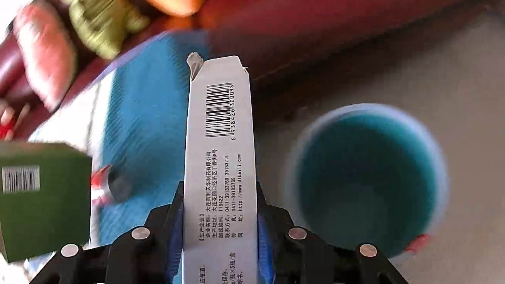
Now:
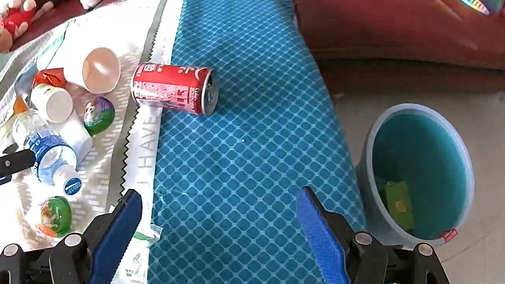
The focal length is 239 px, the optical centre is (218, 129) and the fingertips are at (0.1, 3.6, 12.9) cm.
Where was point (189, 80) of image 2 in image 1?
[98, 180]
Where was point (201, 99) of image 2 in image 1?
[110, 194]
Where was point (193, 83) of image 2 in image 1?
[100, 182]
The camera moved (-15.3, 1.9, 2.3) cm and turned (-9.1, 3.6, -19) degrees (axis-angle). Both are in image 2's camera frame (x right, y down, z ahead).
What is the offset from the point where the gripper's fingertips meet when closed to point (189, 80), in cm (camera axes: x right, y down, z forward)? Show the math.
In image 1: (98, 180)
Lens distortion: too large to triangulate
Estimated depth ≈ 24.5 cm
Right of the camera ≈ -3.1 cm
Down from the camera ≈ -5.2 cm
Offset = (right, down, depth) - fingertips = (-3.1, -5.2, 24.5) - (0.1, 3.6, 12.9) = (-3.2, -8.8, 11.6) cm
Between the fingers? no
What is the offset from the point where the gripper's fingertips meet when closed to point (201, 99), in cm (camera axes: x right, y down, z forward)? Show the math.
In image 1: (110, 194)
Lens distortion: too large to triangulate
Estimated depth ≈ 24.6 cm
Right of the camera = (x - centre x) * depth / focal length = (201 - 218) * 24.6 / 239 = -1.7 cm
Down from the camera = (y - centre y) * depth / focal length = (99 - 129) * 24.6 / 239 = -3.1 cm
Offset = (right, down, depth) - fingertips = (-1.7, -3.1, 24.6) - (0.1, 3.6, 12.9) = (-1.8, -6.7, 11.7) cm
Between the fingers? no
